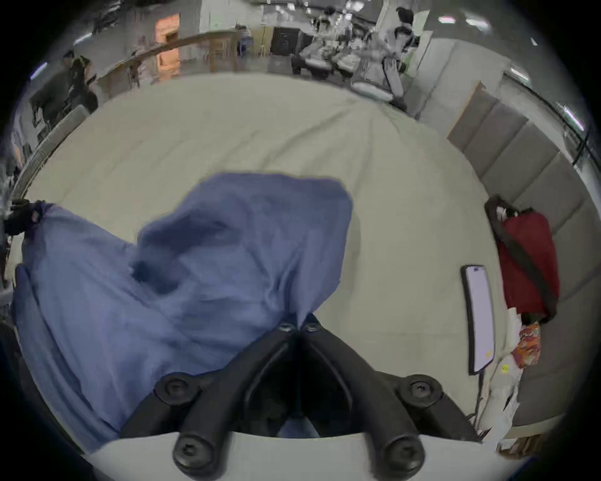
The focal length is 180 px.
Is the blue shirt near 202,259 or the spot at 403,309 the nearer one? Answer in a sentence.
The nearer to the camera, of the blue shirt near 202,259 and the spot at 403,309, is the blue shirt near 202,259.

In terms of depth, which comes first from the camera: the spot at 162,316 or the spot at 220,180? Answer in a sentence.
Weighing the spot at 162,316 against the spot at 220,180 for camera distance, the nearer is the spot at 162,316.

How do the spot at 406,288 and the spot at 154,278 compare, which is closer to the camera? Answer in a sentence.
Looking at the spot at 406,288 and the spot at 154,278, the camera sits closer to the spot at 154,278.

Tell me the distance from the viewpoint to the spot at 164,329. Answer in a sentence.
The spot at 164,329 has a depth from the camera of 8.7 centimetres.

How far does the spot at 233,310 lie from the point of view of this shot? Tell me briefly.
The depth of the spot at 233,310 is 10.5 centimetres.

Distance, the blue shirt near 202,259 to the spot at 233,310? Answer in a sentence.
The distance of the blue shirt near 202,259 from the spot at 233,310 is about 4.2 centimetres.

